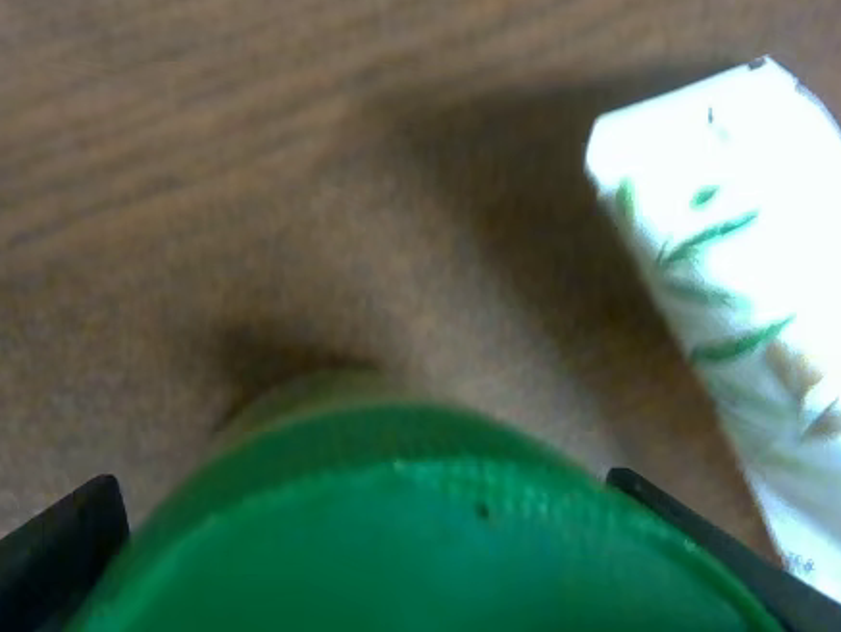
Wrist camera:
My fingers vs the green lid near column 385, row 517: how far apart, left to right?
Right: 0.003 metres.
